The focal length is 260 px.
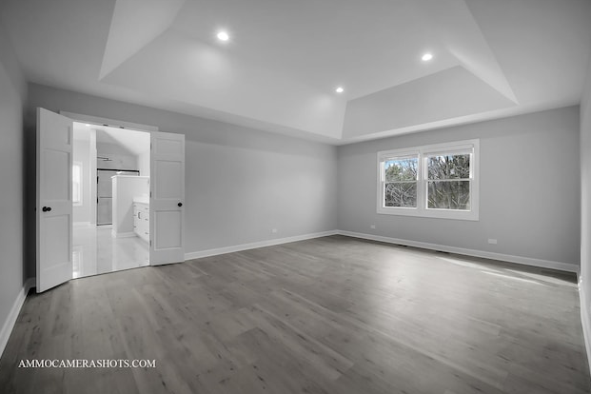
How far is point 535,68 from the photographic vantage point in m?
2.84

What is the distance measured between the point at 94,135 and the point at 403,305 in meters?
9.48

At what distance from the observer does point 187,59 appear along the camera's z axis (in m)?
3.67

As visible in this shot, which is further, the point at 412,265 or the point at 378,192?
the point at 378,192

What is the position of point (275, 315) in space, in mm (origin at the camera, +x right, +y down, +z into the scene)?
(-194, 1171, 2571)

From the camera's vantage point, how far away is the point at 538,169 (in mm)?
4255

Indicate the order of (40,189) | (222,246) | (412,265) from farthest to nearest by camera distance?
(222,246) > (412,265) > (40,189)

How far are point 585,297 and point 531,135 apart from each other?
2.98 m

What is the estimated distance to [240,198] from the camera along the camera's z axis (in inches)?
212

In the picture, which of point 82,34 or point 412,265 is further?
point 412,265

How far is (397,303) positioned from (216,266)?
276 cm

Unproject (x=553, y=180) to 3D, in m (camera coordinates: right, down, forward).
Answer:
(4.15, -0.27, 4.11)

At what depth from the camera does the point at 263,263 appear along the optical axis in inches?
175

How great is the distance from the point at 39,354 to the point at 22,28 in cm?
273

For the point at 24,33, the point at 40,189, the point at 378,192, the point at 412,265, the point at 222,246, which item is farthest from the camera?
the point at 378,192

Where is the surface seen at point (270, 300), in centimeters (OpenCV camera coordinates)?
(-28, 117, 294)

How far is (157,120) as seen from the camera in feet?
14.4

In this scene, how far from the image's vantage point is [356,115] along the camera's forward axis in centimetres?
584

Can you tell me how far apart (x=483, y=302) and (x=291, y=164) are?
14.9ft

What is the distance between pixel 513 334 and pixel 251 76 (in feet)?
15.0

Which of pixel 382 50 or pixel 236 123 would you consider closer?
pixel 382 50

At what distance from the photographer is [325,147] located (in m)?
7.19

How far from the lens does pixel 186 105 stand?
4104mm
